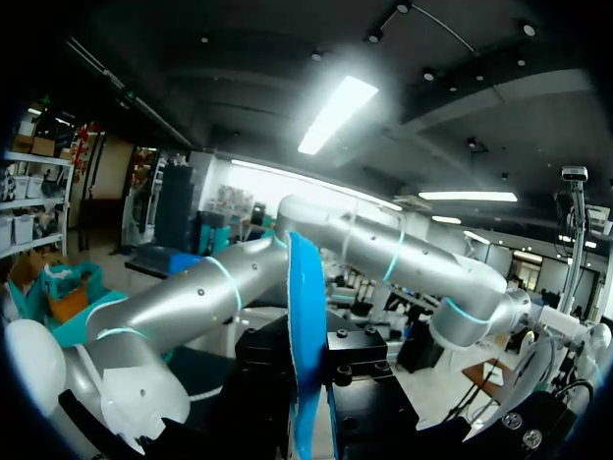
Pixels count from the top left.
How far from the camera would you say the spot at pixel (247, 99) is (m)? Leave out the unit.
2.85
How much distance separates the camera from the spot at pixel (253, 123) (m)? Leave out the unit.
3.72
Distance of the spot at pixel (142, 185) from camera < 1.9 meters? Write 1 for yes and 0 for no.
0
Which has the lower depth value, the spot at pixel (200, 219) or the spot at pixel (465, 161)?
spot at pixel (200, 219)
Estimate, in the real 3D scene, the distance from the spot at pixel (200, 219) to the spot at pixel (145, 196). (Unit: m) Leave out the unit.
2.46
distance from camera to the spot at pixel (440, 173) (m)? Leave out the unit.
3.38
